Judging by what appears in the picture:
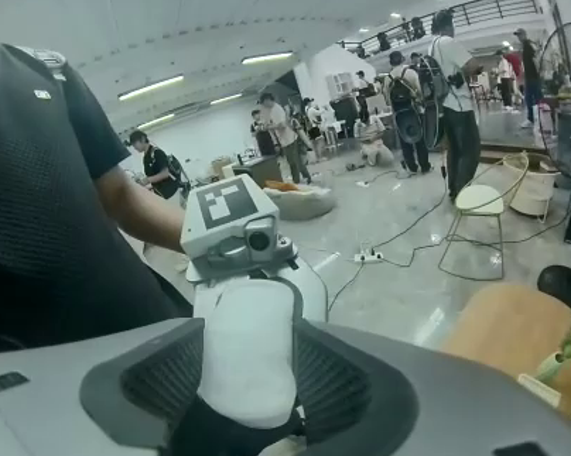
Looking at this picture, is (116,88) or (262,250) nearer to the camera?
(262,250)

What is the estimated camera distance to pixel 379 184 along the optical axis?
305.0 cm

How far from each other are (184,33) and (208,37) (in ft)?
1.68

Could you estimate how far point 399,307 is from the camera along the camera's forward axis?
4.280ft

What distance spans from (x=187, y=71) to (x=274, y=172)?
9.710 feet

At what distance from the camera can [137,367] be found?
6.0 cm

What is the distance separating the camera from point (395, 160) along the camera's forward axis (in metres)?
3.75

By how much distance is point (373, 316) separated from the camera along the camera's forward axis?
1.31 metres

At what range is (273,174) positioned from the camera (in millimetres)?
3172

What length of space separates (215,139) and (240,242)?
5.32 metres

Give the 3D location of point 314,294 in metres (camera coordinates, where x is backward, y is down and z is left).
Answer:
(-0.166, 0.052, -0.023)

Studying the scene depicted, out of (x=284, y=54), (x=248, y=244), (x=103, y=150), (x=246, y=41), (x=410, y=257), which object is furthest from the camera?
(x=284, y=54)

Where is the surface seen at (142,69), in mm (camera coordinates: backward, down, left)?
(-2540, -2688, 2340)

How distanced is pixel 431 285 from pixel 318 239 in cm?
116.4

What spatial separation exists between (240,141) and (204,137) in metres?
0.92

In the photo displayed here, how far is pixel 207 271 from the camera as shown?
0.623 feet

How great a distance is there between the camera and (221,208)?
19.8cm

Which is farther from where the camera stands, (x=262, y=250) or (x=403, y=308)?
(x=403, y=308)

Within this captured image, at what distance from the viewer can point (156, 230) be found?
31.7 centimetres

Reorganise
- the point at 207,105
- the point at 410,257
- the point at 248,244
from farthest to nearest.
1. the point at 207,105
2. the point at 410,257
3. the point at 248,244

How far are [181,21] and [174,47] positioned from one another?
65.7cm

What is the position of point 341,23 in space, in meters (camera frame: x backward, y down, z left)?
(-3.279, -4.111, -1.310)
